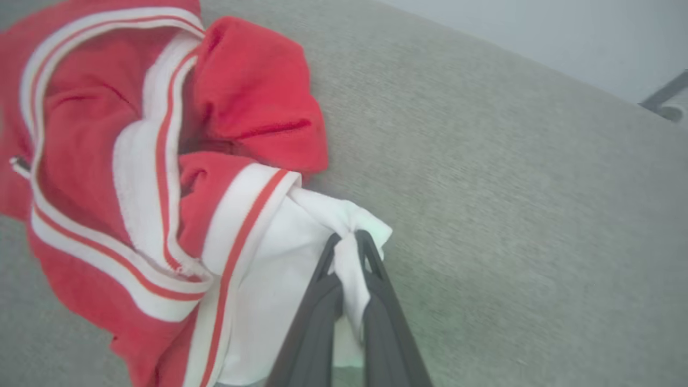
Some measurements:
**Measure the spot at 545,211 to the spot at 632,345, straight line. Give it in centimetres.**
around 9.5cm

**What's the camera depth reading for the spot at 357,52 in centimetres?**
around 23.2cm

**Checking: how far is the spot at 479,173 from my camera right now in centimetres?**
around 18.9cm

**Determine whether the spot at 87,371 or the spot at 545,211 is closer to the camera.**
the spot at 87,371

**The spot at 543,206 — depth in centimetres?**
around 18.3cm

**What distance is the spot at 461,174 from the camera at in centimetres?**
around 18.7cm

**Let me know the depth of the spot at 632,345. Give it in centimetres.**
around 15.3cm

**How distant is the spot at 461,174 from the spot at 543,206 in centimetres?**
around 6.1cm

